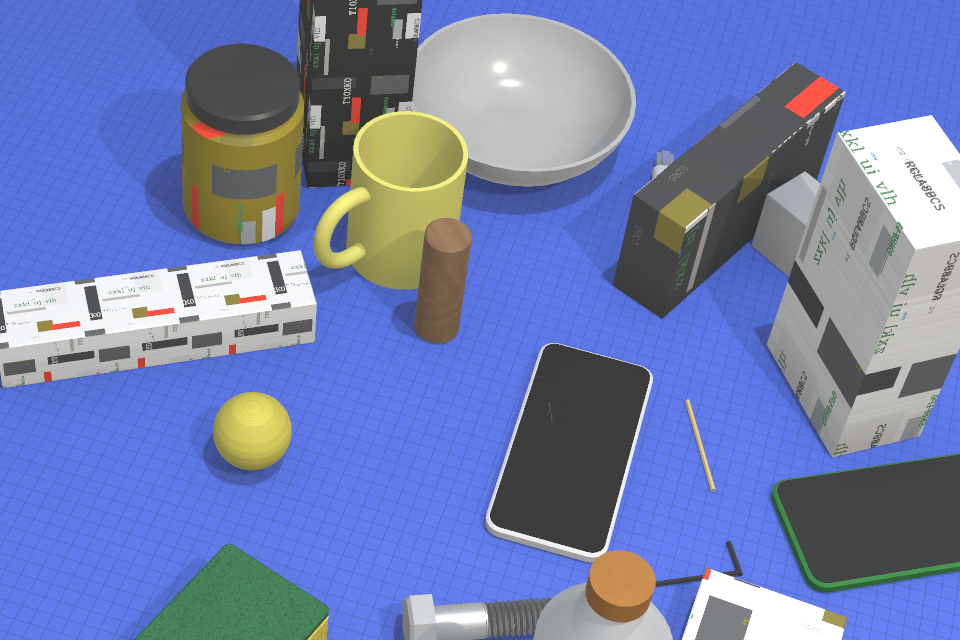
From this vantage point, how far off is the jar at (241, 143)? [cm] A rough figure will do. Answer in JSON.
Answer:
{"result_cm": 113}
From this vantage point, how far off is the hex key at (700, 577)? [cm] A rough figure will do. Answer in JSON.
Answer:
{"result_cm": 107}
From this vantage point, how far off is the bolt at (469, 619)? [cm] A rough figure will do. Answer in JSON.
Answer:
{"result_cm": 101}
